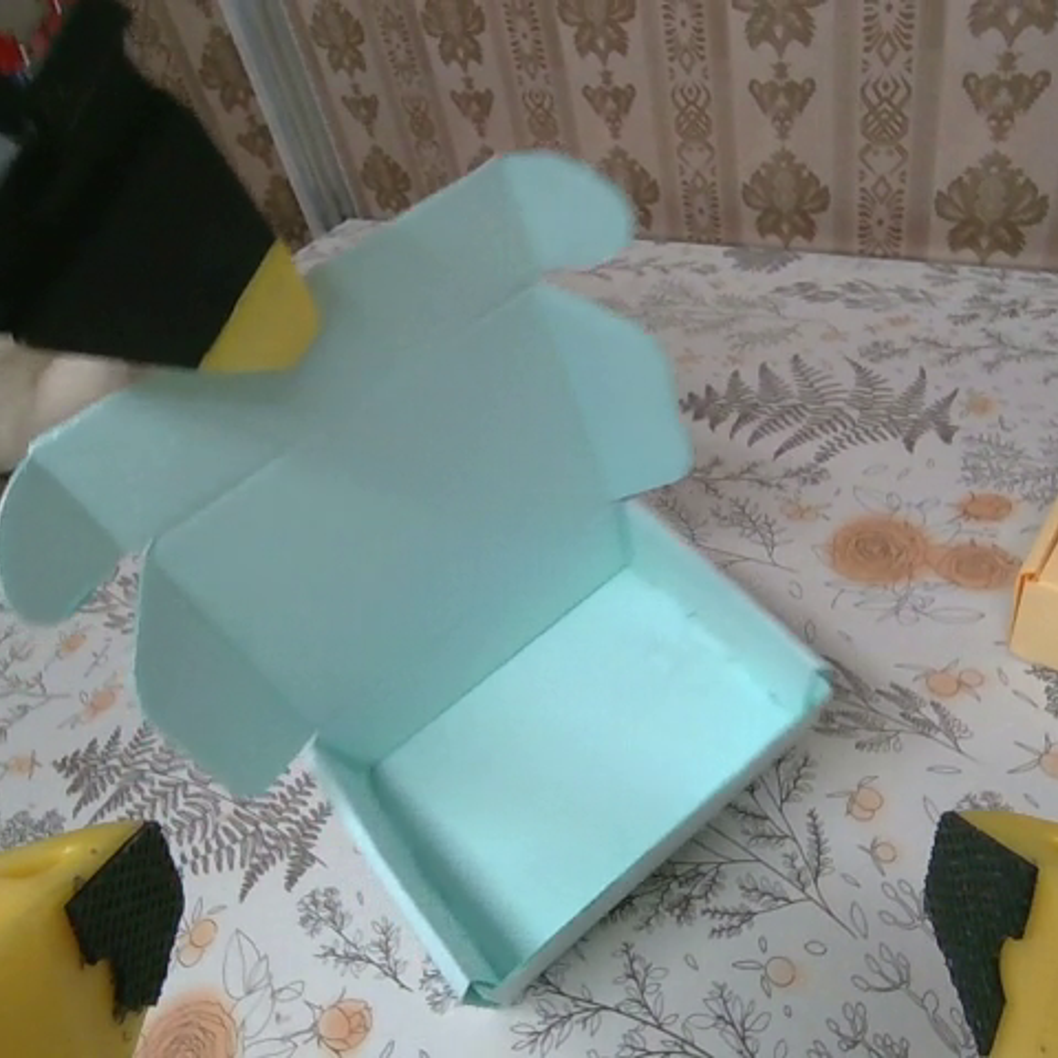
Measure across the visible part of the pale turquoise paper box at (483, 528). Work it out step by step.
Actual span ≈ 19.3 cm
Edge pixels: (217, 777), (664, 361)
Span in the image = sqrt((664 - 217)^2 + (777 - 361)^2) = 611 px
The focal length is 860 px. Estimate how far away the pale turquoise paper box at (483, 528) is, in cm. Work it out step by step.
Distance = focal length * actual span / span in the image = 860 * 19.3 / 611 = 27.2 cm
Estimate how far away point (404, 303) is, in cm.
24.9
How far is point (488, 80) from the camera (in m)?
0.721
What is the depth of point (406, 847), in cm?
32.2
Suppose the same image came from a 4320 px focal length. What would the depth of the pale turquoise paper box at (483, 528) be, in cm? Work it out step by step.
Distance = focal length * actual span / span in the image = 4320 * 19.3 / 611 = 136.5 cm
